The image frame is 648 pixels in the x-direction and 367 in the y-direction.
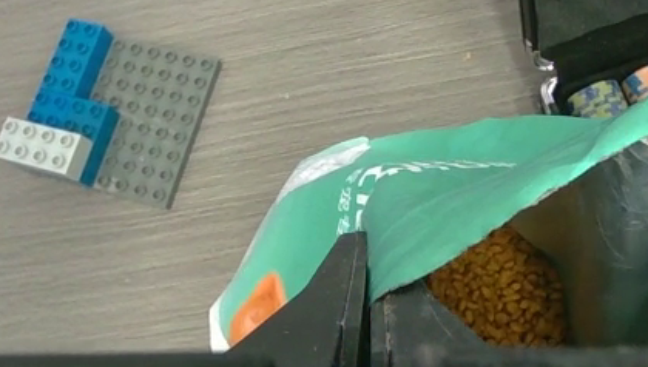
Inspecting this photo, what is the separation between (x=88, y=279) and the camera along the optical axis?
527 mm

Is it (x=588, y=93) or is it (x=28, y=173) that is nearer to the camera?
(x=588, y=93)

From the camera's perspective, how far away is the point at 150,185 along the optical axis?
1.739ft

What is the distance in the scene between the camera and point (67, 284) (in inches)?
20.86

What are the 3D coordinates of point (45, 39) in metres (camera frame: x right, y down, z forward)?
(-0.239, -0.125, 0.593)

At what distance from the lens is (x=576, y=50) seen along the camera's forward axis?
0.460 m

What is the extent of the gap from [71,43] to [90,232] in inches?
6.00

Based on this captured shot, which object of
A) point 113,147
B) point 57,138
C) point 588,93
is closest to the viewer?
point 588,93

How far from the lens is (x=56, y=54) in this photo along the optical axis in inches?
21.68

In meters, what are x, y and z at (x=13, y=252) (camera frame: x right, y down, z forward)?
(-0.243, 0.054, 0.545)

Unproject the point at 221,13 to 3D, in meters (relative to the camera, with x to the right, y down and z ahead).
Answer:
(-0.085, -0.144, 0.569)

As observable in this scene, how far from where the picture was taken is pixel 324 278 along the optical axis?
11.5 centimetres

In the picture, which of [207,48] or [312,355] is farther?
[207,48]

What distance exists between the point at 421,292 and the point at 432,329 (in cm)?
1.6

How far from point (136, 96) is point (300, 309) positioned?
484 millimetres

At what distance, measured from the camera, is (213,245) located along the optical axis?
0.517 meters

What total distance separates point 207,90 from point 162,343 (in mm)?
198

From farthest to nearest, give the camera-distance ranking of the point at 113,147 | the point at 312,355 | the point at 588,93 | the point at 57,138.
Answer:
the point at 113,147
the point at 57,138
the point at 588,93
the point at 312,355

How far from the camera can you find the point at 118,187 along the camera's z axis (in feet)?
1.745

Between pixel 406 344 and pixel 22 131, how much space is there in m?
0.492

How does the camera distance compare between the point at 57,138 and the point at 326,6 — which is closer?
the point at 57,138

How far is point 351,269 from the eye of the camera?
0.119 meters

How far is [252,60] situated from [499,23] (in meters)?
0.203
